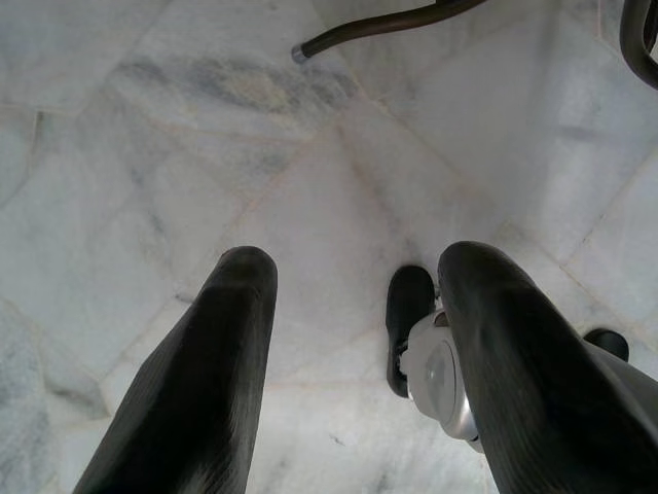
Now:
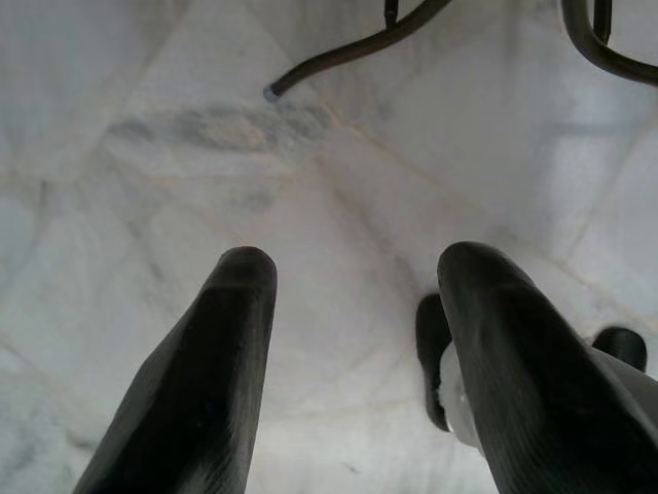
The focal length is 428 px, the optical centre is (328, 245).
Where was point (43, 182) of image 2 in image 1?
[40, 114]
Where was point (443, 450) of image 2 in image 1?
[427, 429]
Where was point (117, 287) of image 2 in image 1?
[113, 235]
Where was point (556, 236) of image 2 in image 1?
[562, 237]
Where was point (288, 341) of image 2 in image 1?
[287, 309]
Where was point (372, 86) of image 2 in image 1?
[403, 63]
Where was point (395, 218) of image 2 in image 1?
[409, 200]
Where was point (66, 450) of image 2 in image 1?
[43, 396]
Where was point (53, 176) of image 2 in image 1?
[52, 109]
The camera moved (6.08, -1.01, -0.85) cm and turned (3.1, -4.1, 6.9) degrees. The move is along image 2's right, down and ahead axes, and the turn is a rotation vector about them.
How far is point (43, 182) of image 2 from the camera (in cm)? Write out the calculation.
In image 1: (40, 114)
Lens distortion: small
Corrected for the turn = (40, 114) rotated by (-3.1, 4.1, -6.9) degrees = (74, 176)
Shift in x = 74 - 43 = 31 px
Pixels from centre = 74 - 328 = -254 px
Depth = (focal length × move right - pixels from centre × move ahead) / shift = (428 × 6.08 - (-254) × (-0.85)) / 31 = (2602.24 - 215.9) / 31 = 2386.34 / 31 = 77.0 cm
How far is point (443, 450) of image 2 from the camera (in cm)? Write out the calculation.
In image 1: (427, 429)
Lens distortion: small
Corrected for the turn = (427, 429) rotated by (-3.1, 4.1, -6.9) degrees = (487, 446)
Shift in x = 487 - 443 = 44 px
Pixels from centre = 487 - 328 = 159 px
Depth = (focal length × move right - pixels from centre × move ahead) / shift = (428 × 6.08 - 159 × (-0.85)) / 44 = (2602.24 - (-135.15)) / 44 = 2737.39 / 44 = 62.2 cm
